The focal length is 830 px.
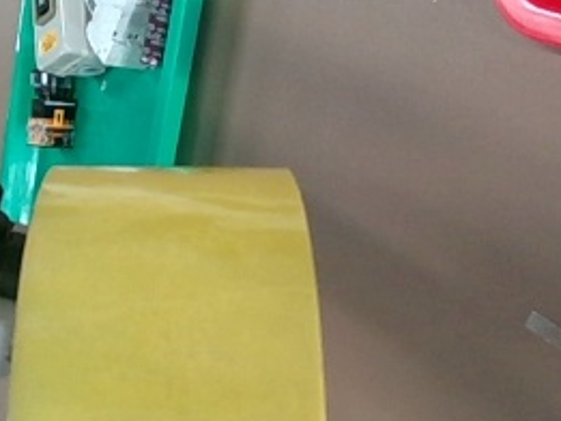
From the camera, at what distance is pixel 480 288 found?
15.69 inches

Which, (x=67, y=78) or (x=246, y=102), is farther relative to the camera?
(x=67, y=78)

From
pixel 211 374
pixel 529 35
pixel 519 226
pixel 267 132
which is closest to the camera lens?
pixel 211 374

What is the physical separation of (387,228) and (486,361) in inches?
3.48

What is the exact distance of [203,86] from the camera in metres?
0.58

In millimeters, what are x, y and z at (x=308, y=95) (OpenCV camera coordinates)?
(16, -68, 494)

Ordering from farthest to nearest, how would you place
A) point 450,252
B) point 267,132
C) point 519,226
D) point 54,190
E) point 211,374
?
point 267,132 → point 450,252 → point 519,226 → point 54,190 → point 211,374

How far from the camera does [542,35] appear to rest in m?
0.35

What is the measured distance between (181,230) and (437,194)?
28.7 cm

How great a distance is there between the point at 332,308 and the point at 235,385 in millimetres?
343

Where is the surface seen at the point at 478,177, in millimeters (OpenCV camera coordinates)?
(94, -16, 401)

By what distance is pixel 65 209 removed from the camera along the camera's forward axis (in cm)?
15.1

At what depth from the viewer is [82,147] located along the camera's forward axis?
2.320 feet

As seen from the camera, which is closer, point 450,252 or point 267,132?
point 450,252

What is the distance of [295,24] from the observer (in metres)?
0.50

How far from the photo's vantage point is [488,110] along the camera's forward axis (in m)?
0.40

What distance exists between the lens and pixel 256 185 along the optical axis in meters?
0.17

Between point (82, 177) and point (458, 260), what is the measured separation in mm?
278

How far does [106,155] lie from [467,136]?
1.171ft

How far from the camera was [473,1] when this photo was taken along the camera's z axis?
0.41 meters

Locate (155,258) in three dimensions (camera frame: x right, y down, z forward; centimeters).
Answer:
(-2.2, 0.8, 14.5)

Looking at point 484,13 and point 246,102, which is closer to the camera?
point 484,13

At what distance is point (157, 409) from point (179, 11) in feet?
1.47
